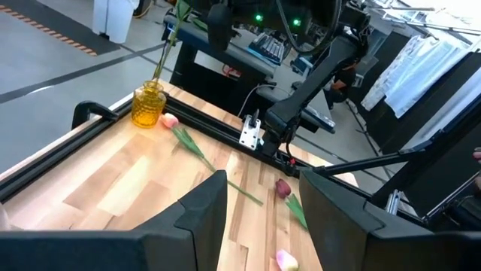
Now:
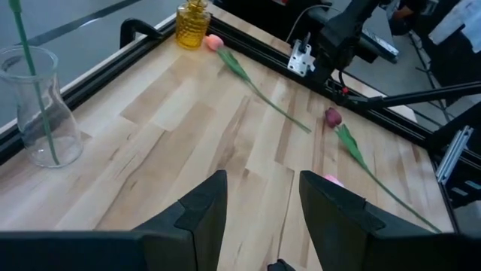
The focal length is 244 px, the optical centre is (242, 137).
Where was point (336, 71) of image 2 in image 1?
[283, 144]
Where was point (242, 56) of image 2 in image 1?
[196, 132]
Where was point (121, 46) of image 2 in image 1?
[73, 126]
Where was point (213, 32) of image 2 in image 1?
[168, 111]
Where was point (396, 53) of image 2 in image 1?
[333, 125]
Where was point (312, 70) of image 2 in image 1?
[261, 144]
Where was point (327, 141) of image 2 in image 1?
[279, 213]
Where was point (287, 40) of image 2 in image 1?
[239, 114]
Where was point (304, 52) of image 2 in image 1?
[254, 126]
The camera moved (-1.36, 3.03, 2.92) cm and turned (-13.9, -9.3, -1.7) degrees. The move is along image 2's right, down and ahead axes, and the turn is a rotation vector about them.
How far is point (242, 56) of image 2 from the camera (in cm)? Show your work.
Match in image 1: (196, 132)
Lens distortion: small
Corrected for the turn = (196, 132) rotated by (13.9, 9.3, 1.7) degrees = (236, 71)
Disparity in y = 71 − 56 = 15 px
Pixels from centre = 71 − 137 = -66 px
Depth = (focal length × move down − pixels from centre × move ahead) ÷ disparity = (244 × 3.03 − (-66) × 2.92) ÷ 15 = (739.32 − (-192.72)) ÷ 15 = 932.04 ÷ 15 = 62.1 cm
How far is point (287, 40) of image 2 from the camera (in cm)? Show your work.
Match in image 1: (239, 114)
Lens distortion: small
Corrected for the turn = (239, 114) rotated by (13.9, 9.3, 1.7) degrees = (282, 51)
Disparity in y = 51 − 40 = 11 px
Pixels from centre = 51 − 137 = -86 px
Depth = (focal length × move down − pixels from centre × move ahead) ÷ disparity = (244 × 3.03 − (-86) × 2.92) ÷ 11 = (739.32 − (-251.12)) ÷ 11 = 990.44 ÷ 11 = 90.0 cm
